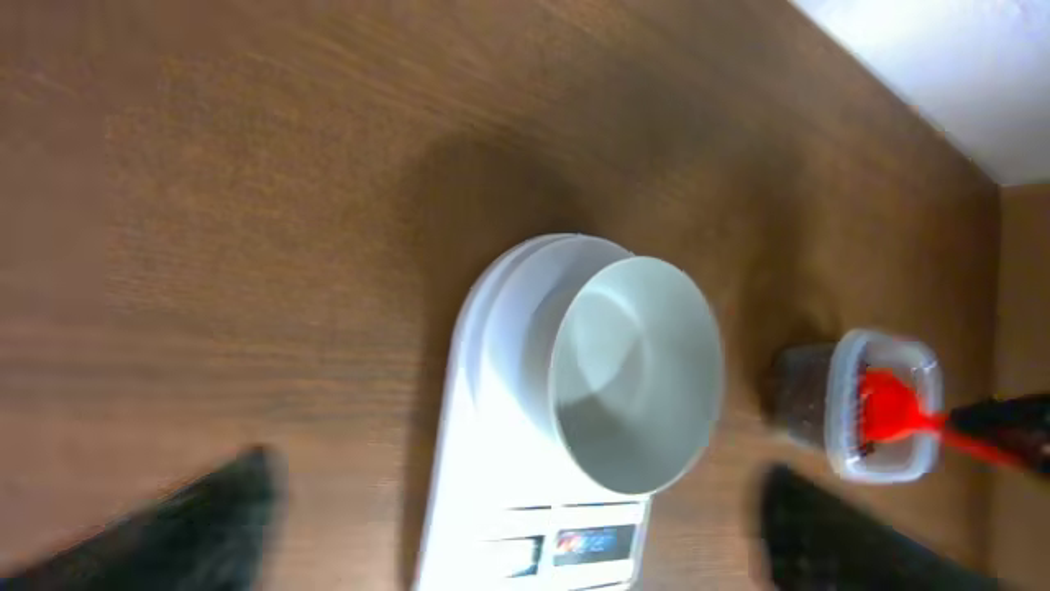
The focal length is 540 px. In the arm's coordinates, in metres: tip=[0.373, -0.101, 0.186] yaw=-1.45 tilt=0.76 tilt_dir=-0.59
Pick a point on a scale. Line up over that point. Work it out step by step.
Scale: pixel (527, 531)
Going straight down, the gripper lands at: (309, 393)
Gap right in the picture ≈ 0.119 m
Gap up in the picture ≈ -0.082 m
Picture right, in the arm's axes = (cos(yaw), sin(yaw)) = (cos(-1.45), sin(-1.45)) = (0.121, -0.993)
Picture up, in the arm's axes = (-sin(yaw), cos(yaw)) = (0.993, 0.121)
Move = gap right × picture right + gap up × picture up = 0.119 × (0.121, -0.993) + (-0.082) × (0.993, 0.121) = (-0.067, -0.128) m
Goal = tip + move = (0.373, -0.101) + (-0.067, -0.128) = (0.306, -0.229) m
Length of the move = √((-0.067)² + (-0.128)²) = 0.144 m
Lined up to begin with (within 0.02 m)? 0.144 ≥ 0.02, so no
